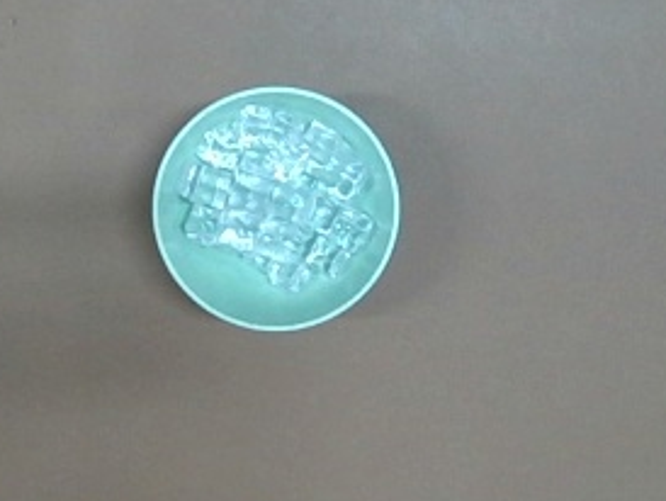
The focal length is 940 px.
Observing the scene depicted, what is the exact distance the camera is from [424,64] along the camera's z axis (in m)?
0.553

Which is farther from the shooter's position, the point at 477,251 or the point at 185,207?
the point at 477,251

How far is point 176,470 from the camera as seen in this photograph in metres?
0.592

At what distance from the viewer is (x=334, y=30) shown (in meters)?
0.546

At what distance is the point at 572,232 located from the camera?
0.577 meters

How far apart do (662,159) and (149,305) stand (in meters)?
0.318

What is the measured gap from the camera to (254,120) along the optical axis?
52.7 centimetres

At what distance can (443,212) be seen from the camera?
57.0 cm

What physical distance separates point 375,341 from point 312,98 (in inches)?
6.35

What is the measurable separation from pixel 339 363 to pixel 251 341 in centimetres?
5.5

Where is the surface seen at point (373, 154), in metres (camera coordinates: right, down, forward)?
(0.021, -0.053, 0.523)

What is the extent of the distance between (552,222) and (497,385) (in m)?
0.106

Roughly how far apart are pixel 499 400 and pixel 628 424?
8.1 centimetres

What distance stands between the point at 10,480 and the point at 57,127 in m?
0.227

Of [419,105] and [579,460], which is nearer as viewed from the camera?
[419,105]

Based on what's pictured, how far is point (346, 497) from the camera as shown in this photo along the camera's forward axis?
60.3 centimetres

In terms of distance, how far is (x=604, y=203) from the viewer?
0.575 metres

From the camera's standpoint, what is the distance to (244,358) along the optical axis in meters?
0.580

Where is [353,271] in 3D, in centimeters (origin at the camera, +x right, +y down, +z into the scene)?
(1.0, 1.1, 53.6)

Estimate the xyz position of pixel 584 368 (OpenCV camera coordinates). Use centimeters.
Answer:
(15.2, 7.2, 59.5)

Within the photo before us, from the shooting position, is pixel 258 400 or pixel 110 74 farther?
pixel 258 400
